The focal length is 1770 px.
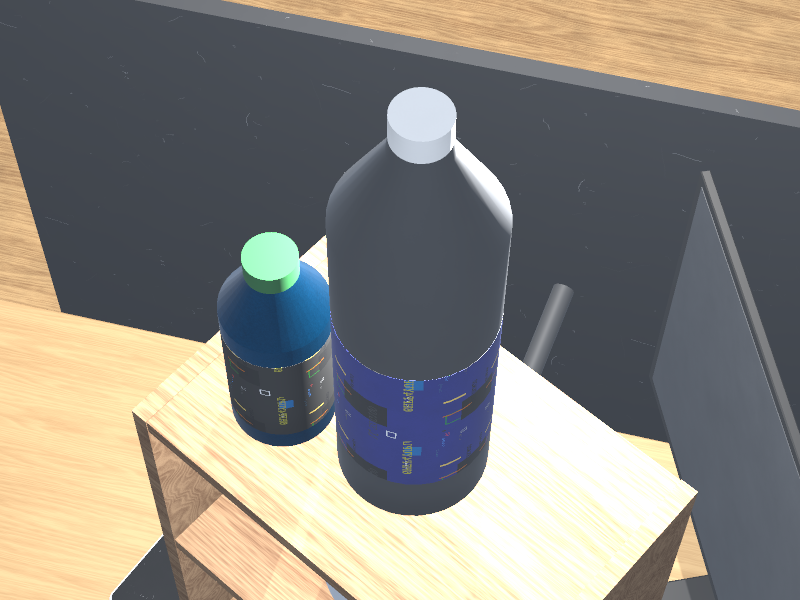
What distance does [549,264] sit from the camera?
189.9 centimetres

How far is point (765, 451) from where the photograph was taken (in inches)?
52.28

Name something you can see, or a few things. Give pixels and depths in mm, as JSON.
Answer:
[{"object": "bottle", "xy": [277, 343], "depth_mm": 935}]

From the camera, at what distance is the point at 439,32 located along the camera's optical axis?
3041 millimetres

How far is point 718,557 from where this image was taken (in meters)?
1.510

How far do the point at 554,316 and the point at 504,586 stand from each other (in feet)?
2.693

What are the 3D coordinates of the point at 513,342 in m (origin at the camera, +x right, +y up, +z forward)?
(0.132, -0.049, 2.051)

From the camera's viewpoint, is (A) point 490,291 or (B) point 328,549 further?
(B) point 328,549

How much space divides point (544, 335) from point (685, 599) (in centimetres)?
29.5

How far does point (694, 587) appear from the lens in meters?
1.691

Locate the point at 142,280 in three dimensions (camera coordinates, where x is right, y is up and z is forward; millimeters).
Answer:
(-311, 24, 2137)

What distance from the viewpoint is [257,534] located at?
1177 millimetres

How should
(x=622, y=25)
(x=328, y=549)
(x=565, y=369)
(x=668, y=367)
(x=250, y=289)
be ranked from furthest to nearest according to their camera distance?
(x=622, y=25) → (x=565, y=369) → (x=668, y=367) → (x=328, y=549) → (x=250, y=289)

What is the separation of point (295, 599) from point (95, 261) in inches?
41.20

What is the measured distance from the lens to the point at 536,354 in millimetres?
1770

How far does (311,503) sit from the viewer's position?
3.306 ft

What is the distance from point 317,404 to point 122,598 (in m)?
0.751

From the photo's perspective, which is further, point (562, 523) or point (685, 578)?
point (685, 578)
